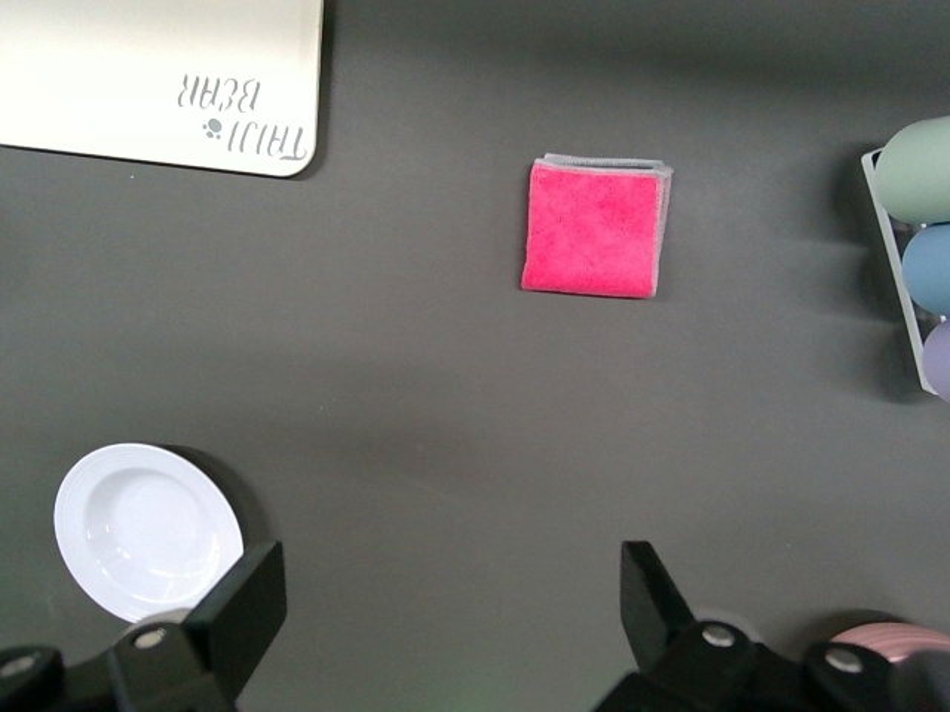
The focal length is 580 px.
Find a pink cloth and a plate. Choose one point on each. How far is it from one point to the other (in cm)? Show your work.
Pink cloth: at (595, 208), depth ≈ 51.0 cm
Plate: at (146, 527), depth ≈ 65.1 cm
Gap across the image ≈ 58.4 cm
Depth gap = 65.1 - 51.0 = 14.1 cm
Straight-line distance = sqrt(gap across the image^2 + depth gap^2) = sqrt(58.4^2 + 14.1^2) = 60.1 cm
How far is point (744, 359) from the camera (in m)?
0.535
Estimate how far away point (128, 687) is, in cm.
9.1
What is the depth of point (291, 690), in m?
0.685
